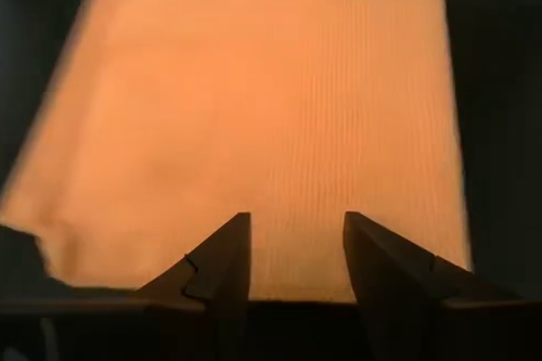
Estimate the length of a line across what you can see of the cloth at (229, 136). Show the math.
Real size ≈ 17.6 cm
Endpoints: (30, 136), (456, 136)
Size in the image = 456 - 30 = 426 px
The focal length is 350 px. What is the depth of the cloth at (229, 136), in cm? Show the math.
Distance from the camera = focal length · real size / size in the image = 350 · 17.6 / 426 = 14.5 cm
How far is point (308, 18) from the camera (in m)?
0.16
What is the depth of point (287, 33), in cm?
15.7
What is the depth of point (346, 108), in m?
0.14
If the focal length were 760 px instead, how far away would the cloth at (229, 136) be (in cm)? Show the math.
Distance from the camera = focal length · real size / size in the image = 760 · 17.6 / 426 = 31.4 cm
